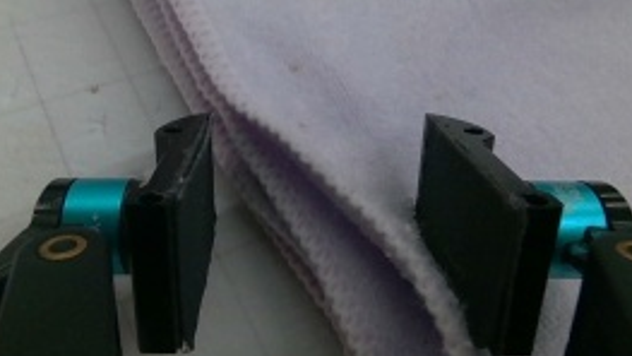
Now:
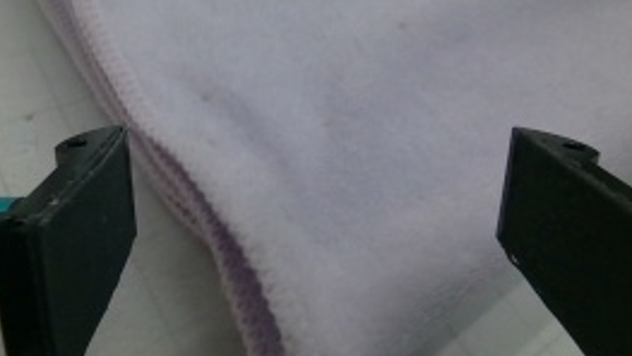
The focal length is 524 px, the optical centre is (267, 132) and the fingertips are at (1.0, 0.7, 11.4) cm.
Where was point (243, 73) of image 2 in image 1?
[337, 39]
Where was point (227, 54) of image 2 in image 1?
[318, 14]
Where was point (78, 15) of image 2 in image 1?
out of view
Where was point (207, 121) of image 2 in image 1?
[297, 98]
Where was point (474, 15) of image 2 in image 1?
out of view
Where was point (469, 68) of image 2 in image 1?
[594, 42]
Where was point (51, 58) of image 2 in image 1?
[117, 18]
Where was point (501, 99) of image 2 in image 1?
out of view
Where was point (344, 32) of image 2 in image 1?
out of view
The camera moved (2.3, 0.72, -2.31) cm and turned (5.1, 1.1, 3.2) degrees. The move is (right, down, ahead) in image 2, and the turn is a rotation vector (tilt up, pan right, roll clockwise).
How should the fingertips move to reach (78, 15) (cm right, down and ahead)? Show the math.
Same point in image 1: out of view, so can't triangulate
Estimated depth: about 12.9 cm
Right of the camera = (x - centre x) * depth / focal length = (78 - 267) * 12.9 / 524 = -4.7 cm
Down from the camera = (y - centre y) * depth / focal length = (15 - 132) * 12.9 / 524 = -2.9 cm
From the fingertips = (right, down, depth) - fingertips = (-4.7, -2.9, 12.9) - (1.0, 0.7, 11.4) = (-5.7, -3.6, 1.5) cm
Between the fingers? no
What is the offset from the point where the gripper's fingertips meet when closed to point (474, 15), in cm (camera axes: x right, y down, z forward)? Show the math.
Same point in image 1: out of view, so can't triangulate
Estimated depth: about 19.2 cm
Right of the camera = (x - centre x) * depth / focal length = (474 - 267) * 19.2 / 524 = 7.6 cm
Down from the camera = (y - centre y) * depth / focal length = (15 - 132) * 19.2 / 524 = -4.3 cm
From the fingertips = (right, down, depth) - fingertips = (7.6, -4.3, 19.2) - (1.0, 0.7, 11.4) = (6.6, -5.0, 7.8) cm
Between the fingers? no
